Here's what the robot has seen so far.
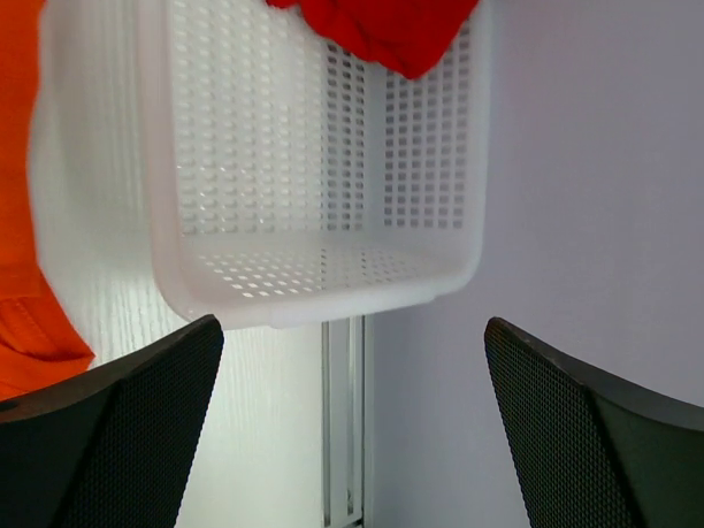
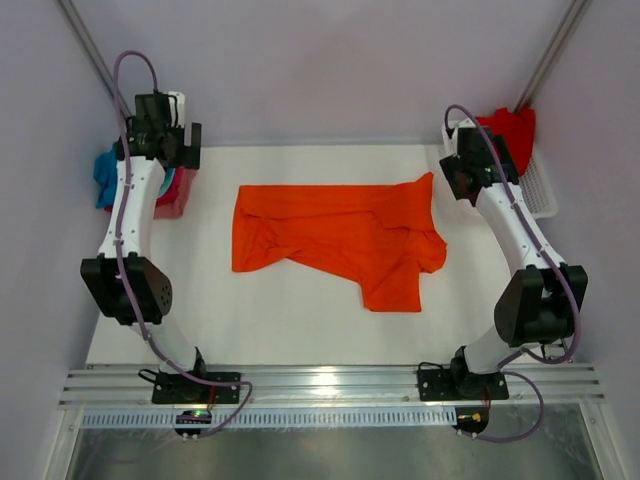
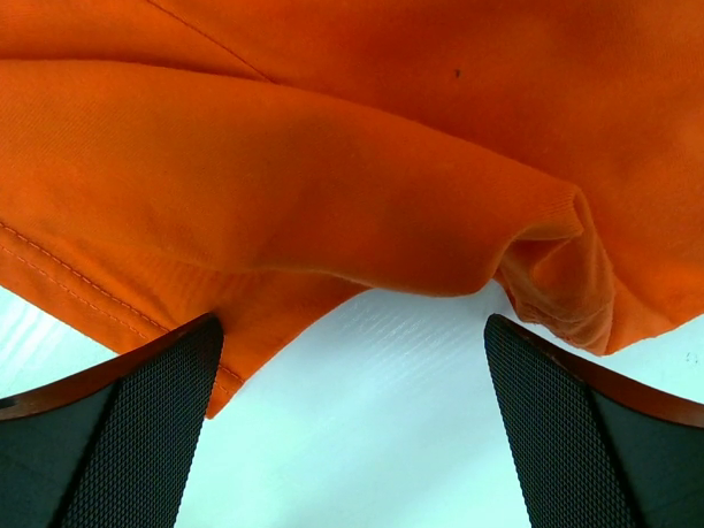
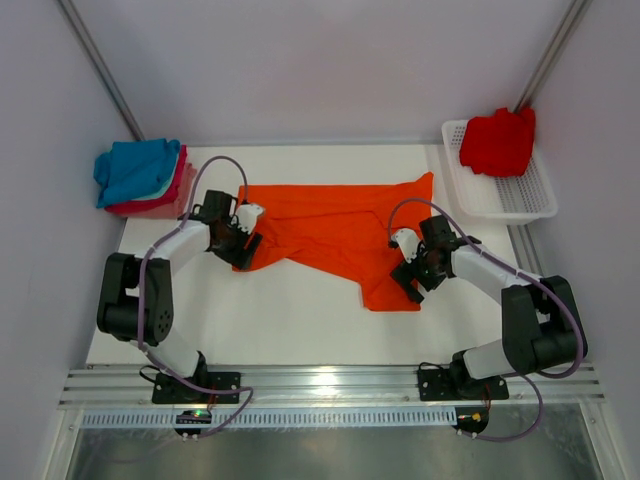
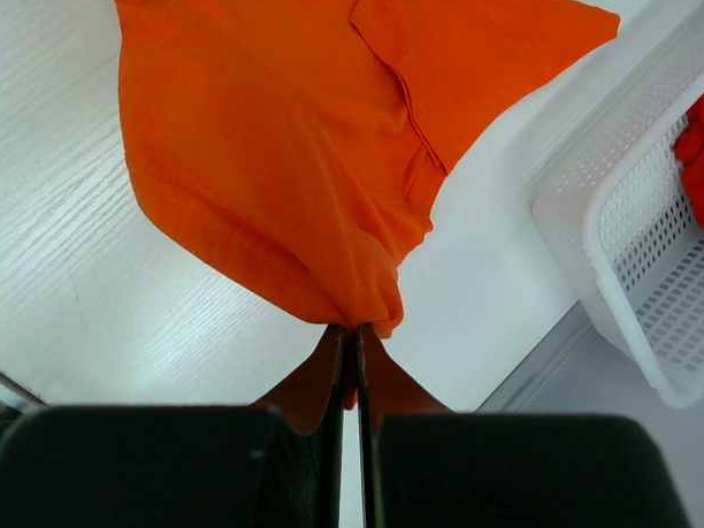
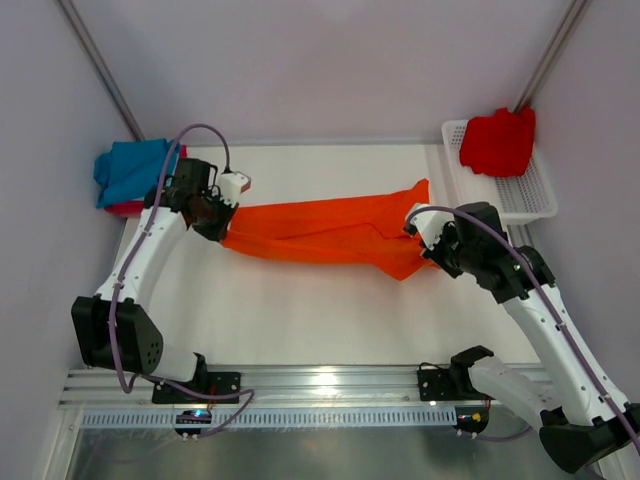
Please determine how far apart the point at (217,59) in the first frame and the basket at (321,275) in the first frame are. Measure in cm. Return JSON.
{"result_cm": 17.2}
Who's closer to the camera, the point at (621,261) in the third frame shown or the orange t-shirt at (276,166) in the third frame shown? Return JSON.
{"result": "orange t-shirt at (276,166) in the third frame shown"}
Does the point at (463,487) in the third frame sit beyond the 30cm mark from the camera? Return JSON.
{"result": false}
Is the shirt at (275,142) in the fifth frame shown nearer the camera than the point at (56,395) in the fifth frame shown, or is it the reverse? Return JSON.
{"result": "shirt at (275,142) in the fifth frame shown"}
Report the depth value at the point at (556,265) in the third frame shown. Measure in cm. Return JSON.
{"result_cm": 9.7}
